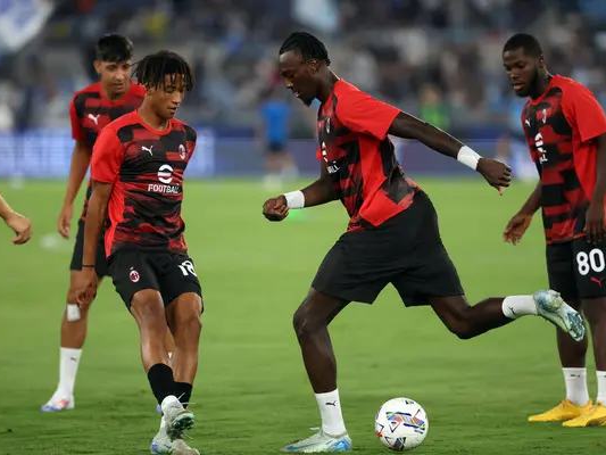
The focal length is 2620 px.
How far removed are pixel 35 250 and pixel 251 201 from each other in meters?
15.3

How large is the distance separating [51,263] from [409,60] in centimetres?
4009

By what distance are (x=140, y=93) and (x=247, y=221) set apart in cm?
2714

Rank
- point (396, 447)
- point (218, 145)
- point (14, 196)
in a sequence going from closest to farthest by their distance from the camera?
point (396, 447), point (14, 196), point (218, 145)

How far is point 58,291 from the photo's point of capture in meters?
30.5

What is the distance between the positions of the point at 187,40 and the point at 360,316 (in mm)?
49727

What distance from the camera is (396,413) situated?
14.7m

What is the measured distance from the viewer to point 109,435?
15.9 m

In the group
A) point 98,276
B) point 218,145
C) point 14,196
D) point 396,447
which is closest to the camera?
point 396,447

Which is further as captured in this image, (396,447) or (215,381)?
(215,381)

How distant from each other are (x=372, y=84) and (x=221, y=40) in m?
6.27

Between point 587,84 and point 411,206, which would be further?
point 587,84

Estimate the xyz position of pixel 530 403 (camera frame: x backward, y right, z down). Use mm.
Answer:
(-17943, 1558, 1204)

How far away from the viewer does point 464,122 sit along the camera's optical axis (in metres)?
69.3

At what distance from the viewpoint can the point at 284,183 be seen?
6134cm

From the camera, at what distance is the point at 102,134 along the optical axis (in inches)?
596

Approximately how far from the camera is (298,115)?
7094 centimetres

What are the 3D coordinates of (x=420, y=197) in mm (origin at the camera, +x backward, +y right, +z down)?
(-15143, 677, -174)

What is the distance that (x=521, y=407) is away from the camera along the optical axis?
57.7ft

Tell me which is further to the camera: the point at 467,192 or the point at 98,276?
the point at 467,192

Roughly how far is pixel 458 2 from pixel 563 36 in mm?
4520

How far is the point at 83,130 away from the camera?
18744 millimetres

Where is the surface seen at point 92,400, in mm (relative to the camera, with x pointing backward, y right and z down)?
(-18604, -1495, 1233)
